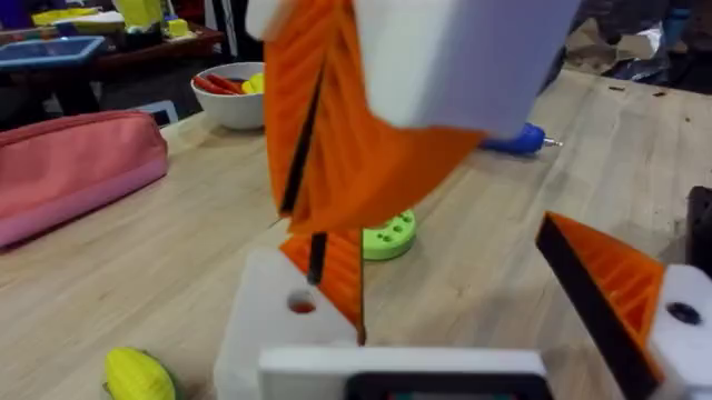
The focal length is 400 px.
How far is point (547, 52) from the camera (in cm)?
8.3
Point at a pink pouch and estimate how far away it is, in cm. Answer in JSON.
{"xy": [67, 167], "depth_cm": 45.6}
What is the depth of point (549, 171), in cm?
54.0
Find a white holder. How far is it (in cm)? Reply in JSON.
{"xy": [278, 322], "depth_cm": 11.6}
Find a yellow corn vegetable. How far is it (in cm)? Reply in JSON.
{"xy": [140, 376], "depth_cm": 27.7}
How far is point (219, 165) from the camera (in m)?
0.56
